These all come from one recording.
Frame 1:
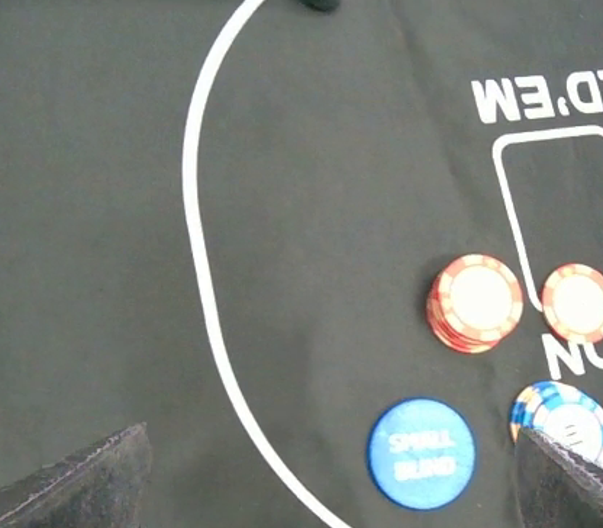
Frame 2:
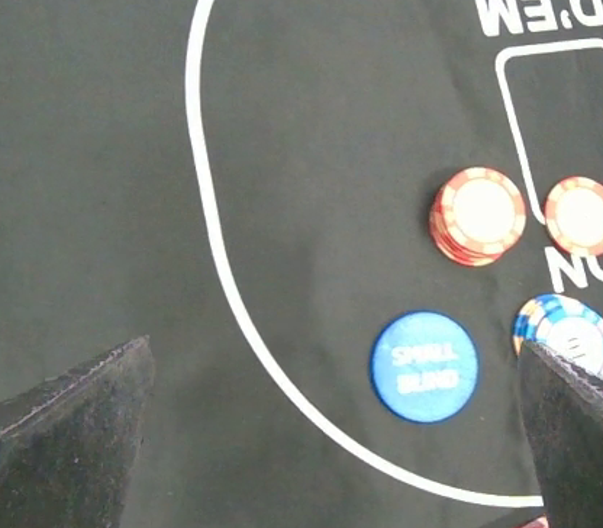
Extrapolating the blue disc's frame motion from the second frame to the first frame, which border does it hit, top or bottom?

bottom

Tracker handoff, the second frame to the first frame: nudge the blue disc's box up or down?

down

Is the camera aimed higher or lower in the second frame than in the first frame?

lower

